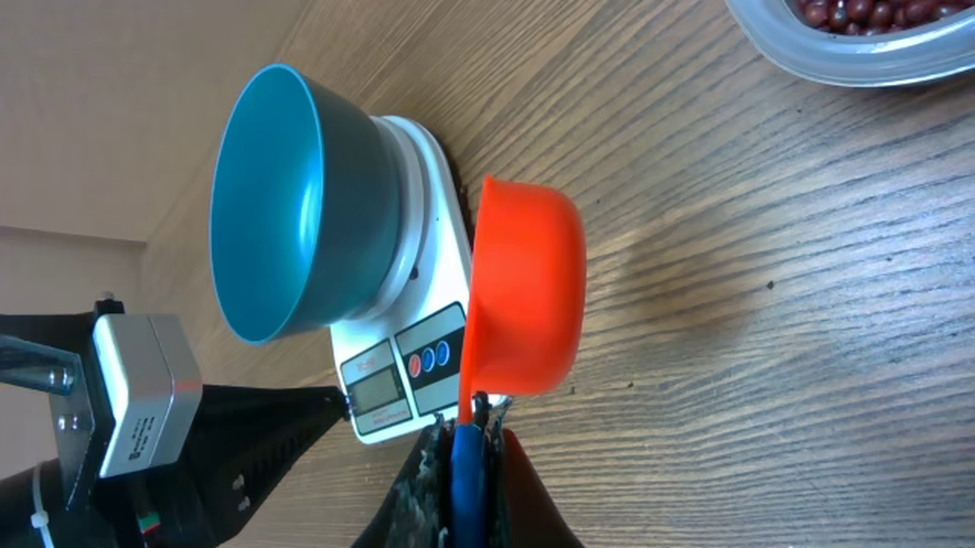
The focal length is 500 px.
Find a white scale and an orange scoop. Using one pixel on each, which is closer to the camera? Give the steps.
White scale: pixel (398, 340), depth ≈ 32.8 cm
Orange scoop: pixel (523, 329), depth ≈ 11.9 cm
Comparison: 11.9 < 32.8
Closer: orange scoop
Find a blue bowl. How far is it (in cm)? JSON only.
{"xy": [306, 184], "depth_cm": 37.4}
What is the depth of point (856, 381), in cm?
17.6
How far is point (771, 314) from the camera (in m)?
0.20
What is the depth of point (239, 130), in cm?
34.1
